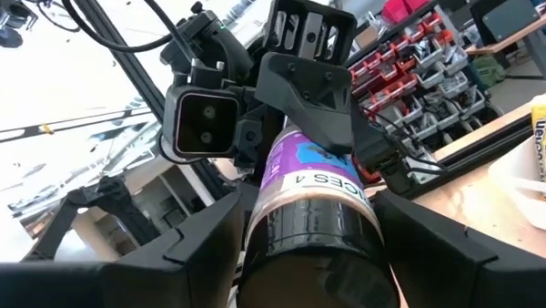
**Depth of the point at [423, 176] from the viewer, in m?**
around 0.597 metres

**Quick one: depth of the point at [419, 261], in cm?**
around 7.6 centimetres

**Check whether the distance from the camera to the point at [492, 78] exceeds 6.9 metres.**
nope

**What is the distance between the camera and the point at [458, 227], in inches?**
around 2.9 inches

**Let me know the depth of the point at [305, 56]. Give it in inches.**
around 7.5 inches

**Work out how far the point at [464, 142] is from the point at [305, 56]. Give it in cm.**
around 65.2 centimetres

